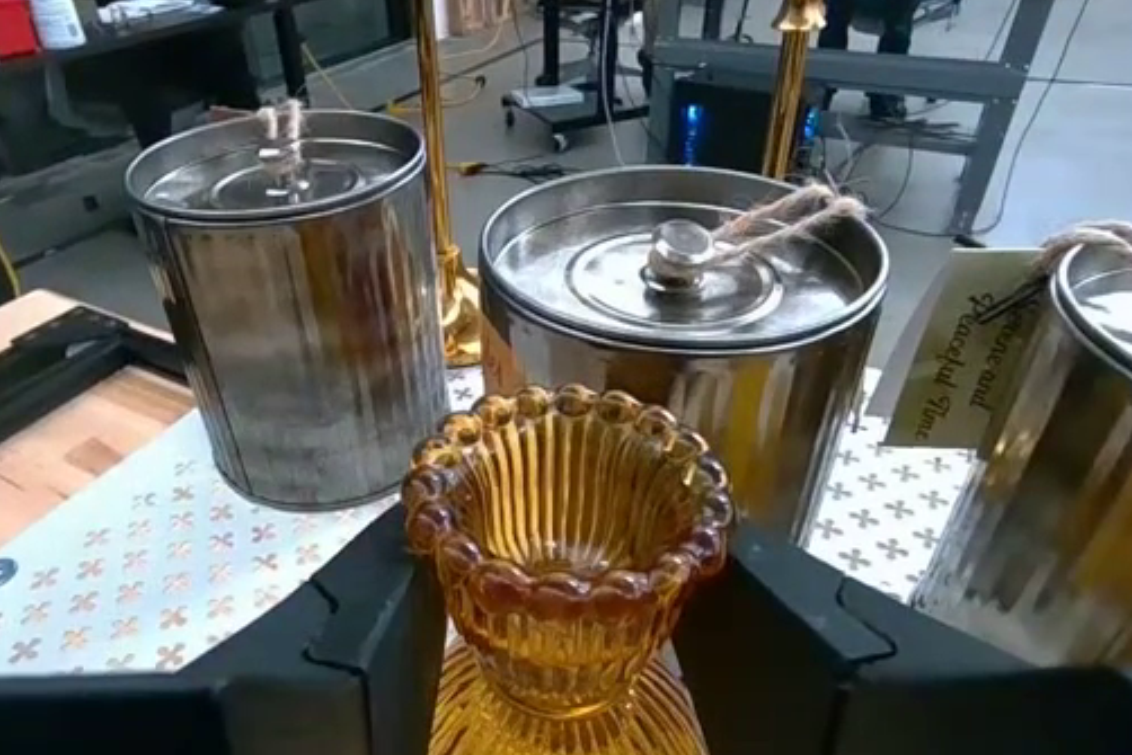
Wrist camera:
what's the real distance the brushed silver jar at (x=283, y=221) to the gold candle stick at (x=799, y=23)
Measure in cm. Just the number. 12.7
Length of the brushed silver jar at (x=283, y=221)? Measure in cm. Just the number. 9.9
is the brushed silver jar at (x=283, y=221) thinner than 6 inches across yes
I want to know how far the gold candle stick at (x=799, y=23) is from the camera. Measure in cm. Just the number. 16.9
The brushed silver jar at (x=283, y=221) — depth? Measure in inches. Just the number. 6.2
